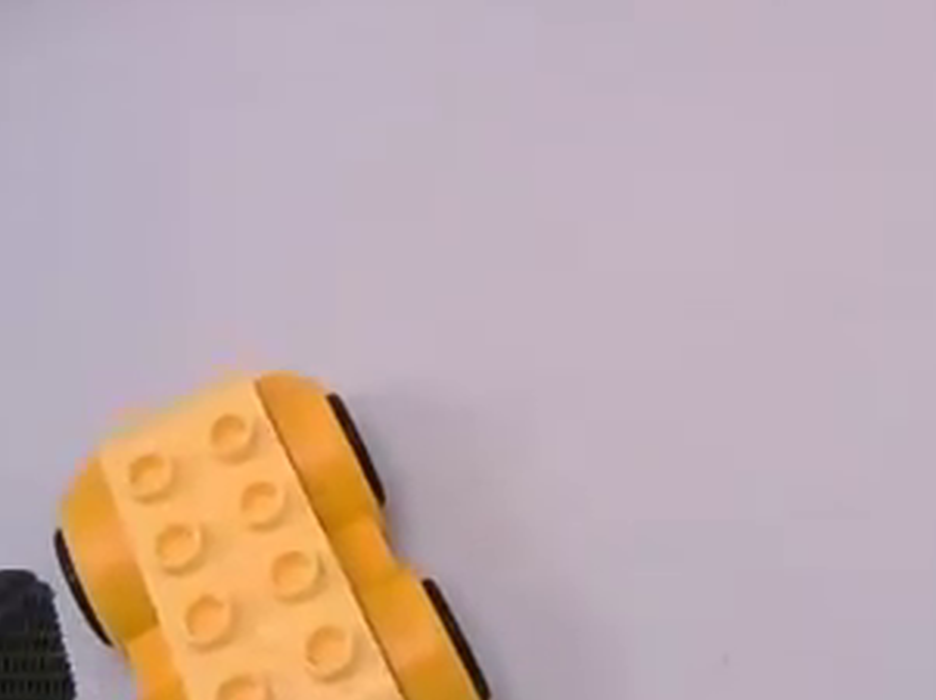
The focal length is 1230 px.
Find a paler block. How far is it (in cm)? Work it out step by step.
Pixel: (312, 698)
Edge pixels: (140, 698), (399, 563)
Apparent size = sqrt((399 - 140)^2 + (698 - 563)^2) = 292 px
True size: about 5.0 cm
Depth = focal length * true size / apparent size = 1230 * 5.0 / 292 = 21.1 cm
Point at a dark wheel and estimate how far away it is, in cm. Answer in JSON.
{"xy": [436, 598], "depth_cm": 22.8}
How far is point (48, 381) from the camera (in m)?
0.287
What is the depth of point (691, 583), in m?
0.259
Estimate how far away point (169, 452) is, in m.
0.233
